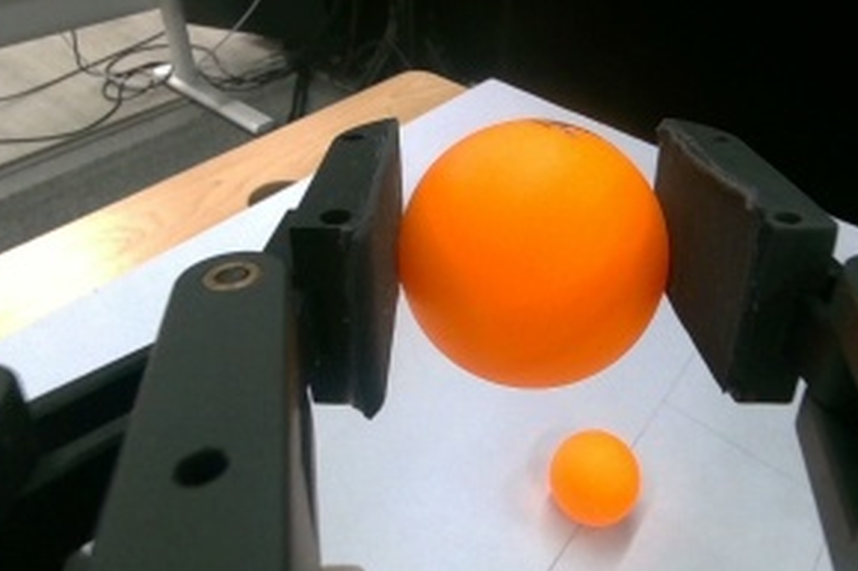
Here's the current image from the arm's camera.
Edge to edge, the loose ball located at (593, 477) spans 39 millimetres.
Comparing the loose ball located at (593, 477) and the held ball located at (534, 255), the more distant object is the loose ball.
